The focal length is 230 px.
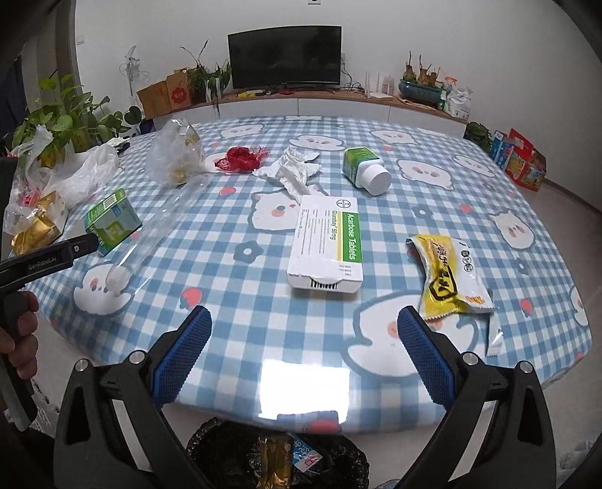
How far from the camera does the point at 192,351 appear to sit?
0.278 feet

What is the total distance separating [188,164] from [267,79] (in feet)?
4.479

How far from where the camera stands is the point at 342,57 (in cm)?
114.1

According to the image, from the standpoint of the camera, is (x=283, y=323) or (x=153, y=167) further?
(x=153, y=167)

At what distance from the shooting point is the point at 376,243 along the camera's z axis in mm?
236

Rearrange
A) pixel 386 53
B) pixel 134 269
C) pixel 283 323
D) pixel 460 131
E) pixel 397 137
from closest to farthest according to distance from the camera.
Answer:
pixel 283 323 → pixel 134 269 → pixel 397 137 → pixel 386 53 → pixel 460 131

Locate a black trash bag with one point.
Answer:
(278, 455)

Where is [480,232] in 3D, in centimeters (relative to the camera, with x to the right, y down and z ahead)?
(23.1, -1.7, 24.7)

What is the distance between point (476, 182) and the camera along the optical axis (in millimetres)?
336

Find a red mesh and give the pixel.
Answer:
(241, 156)

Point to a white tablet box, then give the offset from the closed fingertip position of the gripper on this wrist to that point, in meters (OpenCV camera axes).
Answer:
(327, 245), offset (0.017, -0.037, 0.073)

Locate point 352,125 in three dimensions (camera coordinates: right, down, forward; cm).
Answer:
(10.7, -28.2, 48.6)

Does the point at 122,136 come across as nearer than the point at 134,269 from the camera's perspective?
No

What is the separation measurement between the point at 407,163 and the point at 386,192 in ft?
0.373

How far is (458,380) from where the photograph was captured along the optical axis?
2.21 inches

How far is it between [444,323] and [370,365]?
0.262ft

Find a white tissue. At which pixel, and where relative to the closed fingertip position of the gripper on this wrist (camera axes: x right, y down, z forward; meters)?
(294, 169), offset (-0.018, -0.131, 0.152)

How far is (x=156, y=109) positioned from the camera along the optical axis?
119.5 cm

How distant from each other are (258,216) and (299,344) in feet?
0.514

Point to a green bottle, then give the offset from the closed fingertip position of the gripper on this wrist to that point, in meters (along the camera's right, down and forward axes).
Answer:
(365, 169), offset (0.072, -0.131, 0.145)

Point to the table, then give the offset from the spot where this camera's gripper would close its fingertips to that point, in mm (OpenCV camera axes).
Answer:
(263, 339), offset (-35, 37, 39)

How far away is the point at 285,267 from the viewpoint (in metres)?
0.216

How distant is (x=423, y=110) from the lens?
115.3cm
